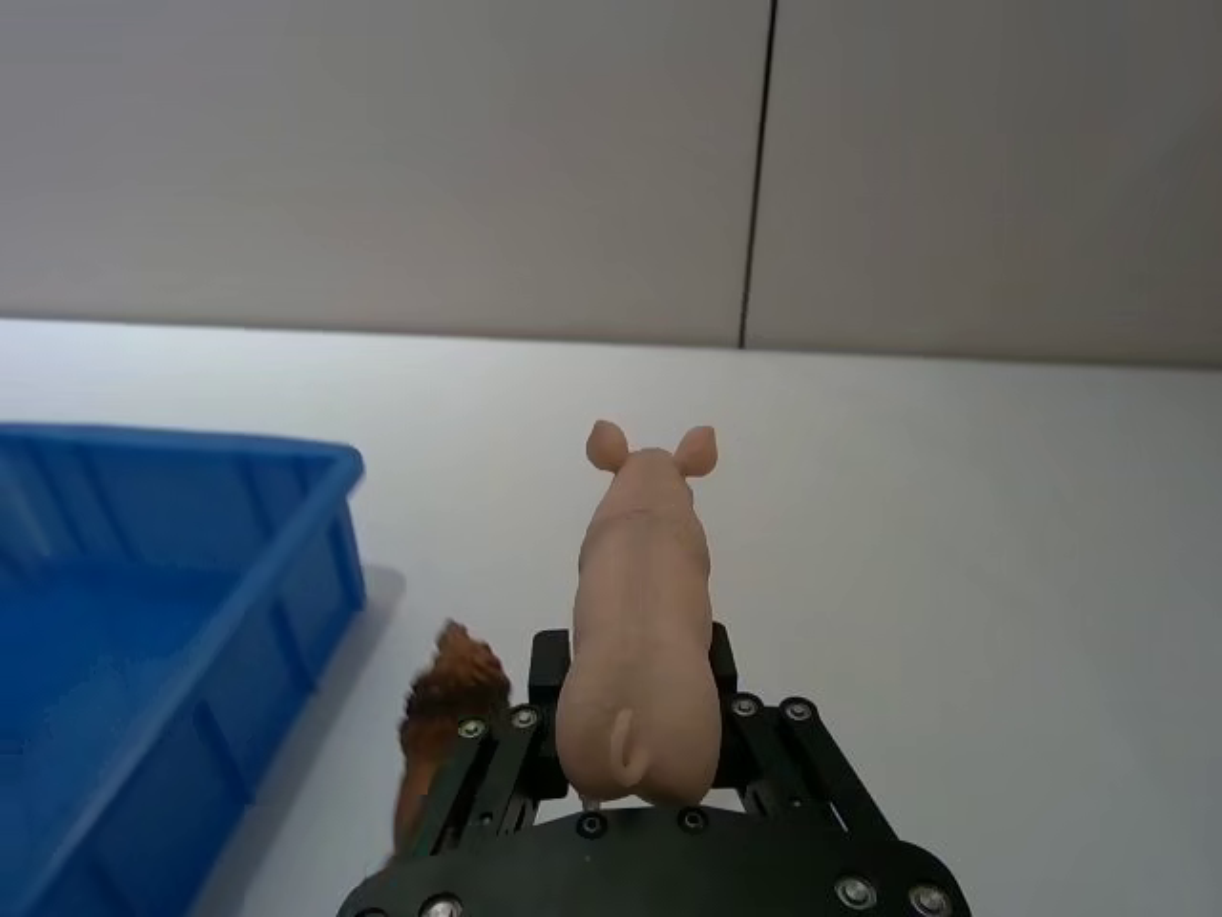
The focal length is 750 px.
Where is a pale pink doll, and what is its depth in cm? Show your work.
Position in the image: (640, 595)
Edge pixels: (575, 609), (712, 615)
Size in the image = √((712 − 575)² + (615 − 609)²) = 137 px
Real size ≈ 2.8 cm
Distance = focal length × real size ÷ size in the image = 750 × 2.8 ÷ 137 = 15.3 cm
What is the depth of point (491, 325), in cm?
58.4
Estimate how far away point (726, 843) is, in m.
0.106
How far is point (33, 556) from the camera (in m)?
0.345
